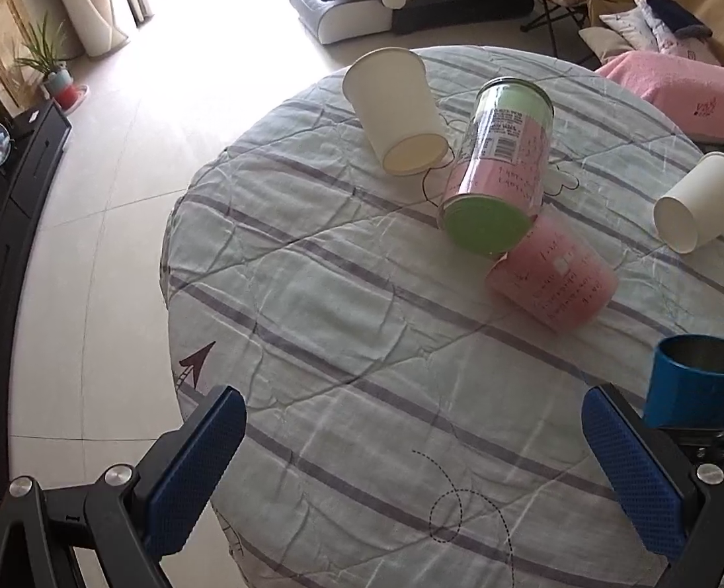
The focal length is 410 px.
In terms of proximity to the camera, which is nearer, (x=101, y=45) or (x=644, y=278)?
(x=644, y=278)

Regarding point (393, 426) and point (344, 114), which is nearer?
point (393, 426)

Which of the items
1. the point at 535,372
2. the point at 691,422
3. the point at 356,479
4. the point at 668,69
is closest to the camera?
the point at 691,422

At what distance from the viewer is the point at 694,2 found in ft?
2.663

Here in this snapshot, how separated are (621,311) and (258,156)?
316mm

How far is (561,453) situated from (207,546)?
2.983 ft

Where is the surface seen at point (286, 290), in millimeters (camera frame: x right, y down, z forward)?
(-52, -2, 276)

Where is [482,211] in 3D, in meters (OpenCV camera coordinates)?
(0.073, -0.050, 0.238)

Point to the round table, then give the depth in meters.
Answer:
(354, 350), 0.256 meters

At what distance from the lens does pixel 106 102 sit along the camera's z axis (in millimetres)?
1525

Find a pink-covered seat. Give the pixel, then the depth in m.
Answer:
(690,100), 0.621 m

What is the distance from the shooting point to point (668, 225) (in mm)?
266

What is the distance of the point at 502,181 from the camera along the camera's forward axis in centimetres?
23.0

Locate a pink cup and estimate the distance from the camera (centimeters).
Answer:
(553,282), 21.8 centimeters

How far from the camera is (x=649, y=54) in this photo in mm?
625

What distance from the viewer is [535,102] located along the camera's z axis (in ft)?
0.868

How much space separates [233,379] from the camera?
253 mm

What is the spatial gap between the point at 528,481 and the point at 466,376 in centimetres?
7.9

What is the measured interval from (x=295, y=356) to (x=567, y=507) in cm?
19.8

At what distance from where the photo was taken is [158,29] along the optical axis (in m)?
1.783
